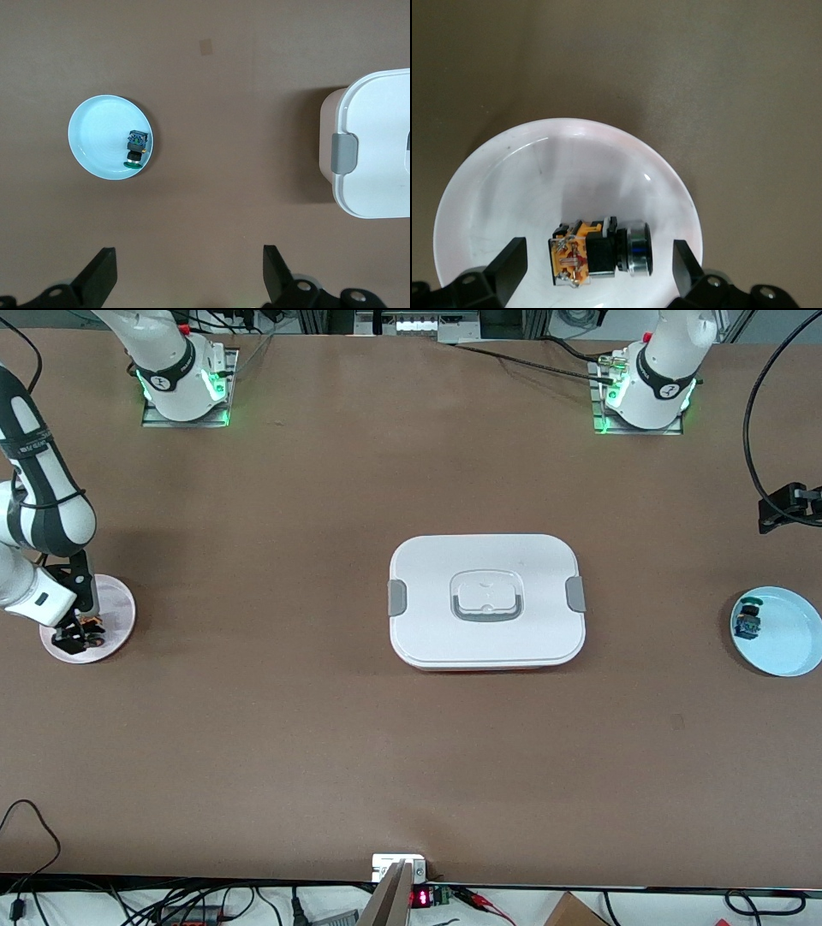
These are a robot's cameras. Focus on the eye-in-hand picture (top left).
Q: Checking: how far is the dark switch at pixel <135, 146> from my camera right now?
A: It's roughly 0.520 m from the lens.
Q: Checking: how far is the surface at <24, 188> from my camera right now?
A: It's roughly 0.592 m from the lens.
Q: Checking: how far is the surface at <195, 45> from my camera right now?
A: It's roughly 0.498 m from the lens.
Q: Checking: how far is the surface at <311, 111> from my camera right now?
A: It's roughly 0.518 m from the lens.
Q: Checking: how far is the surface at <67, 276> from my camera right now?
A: It's roughly 0.645 m from the lens.
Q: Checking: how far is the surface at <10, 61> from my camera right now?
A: It's roughly 0.524 m from the lens.
